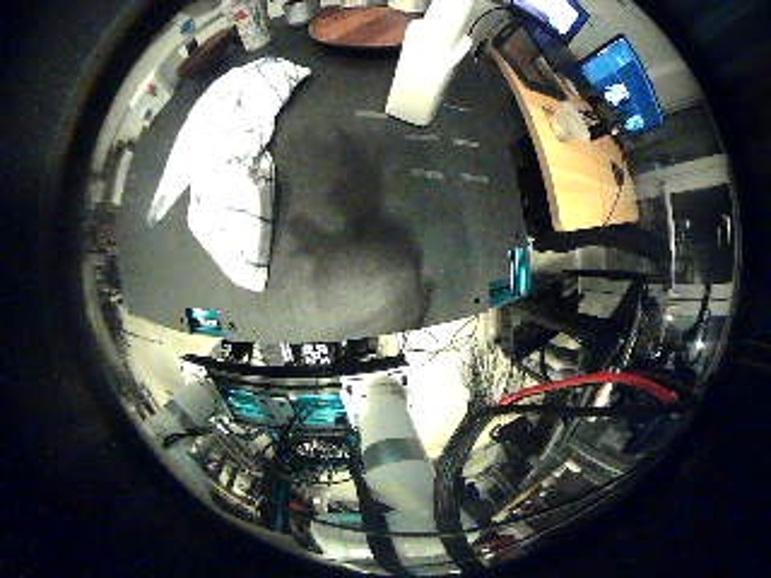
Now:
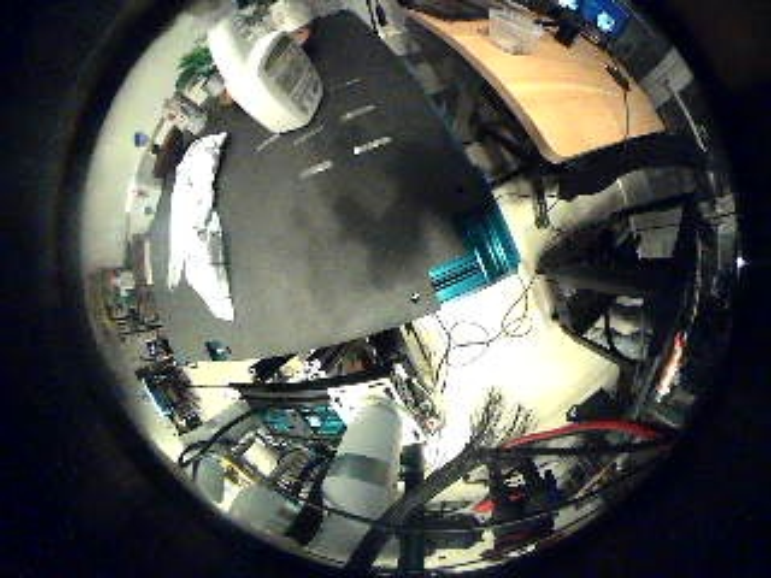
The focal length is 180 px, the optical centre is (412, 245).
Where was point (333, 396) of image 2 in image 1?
[345, 384]
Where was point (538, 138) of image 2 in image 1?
[556, 212]
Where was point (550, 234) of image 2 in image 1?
hidden
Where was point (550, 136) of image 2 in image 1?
[563, 213]
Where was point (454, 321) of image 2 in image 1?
hidden
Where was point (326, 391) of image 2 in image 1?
[337, 379]
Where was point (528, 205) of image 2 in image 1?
hidden
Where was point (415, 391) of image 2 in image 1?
hidden
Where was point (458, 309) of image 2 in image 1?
hidden
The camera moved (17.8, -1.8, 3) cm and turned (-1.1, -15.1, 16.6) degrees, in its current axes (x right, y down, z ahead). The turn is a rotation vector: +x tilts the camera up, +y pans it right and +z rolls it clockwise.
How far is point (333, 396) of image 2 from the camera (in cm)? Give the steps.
Same point in image 1: (345, 384)
Lens distortion: too large to triangulate
Estimated depth ≈ 26.0 cm
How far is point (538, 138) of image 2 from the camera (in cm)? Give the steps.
Same point in image 1: (556, 212)
Lens distortion: too large to triangulate
Estimated depth ≈ 22.2 cm
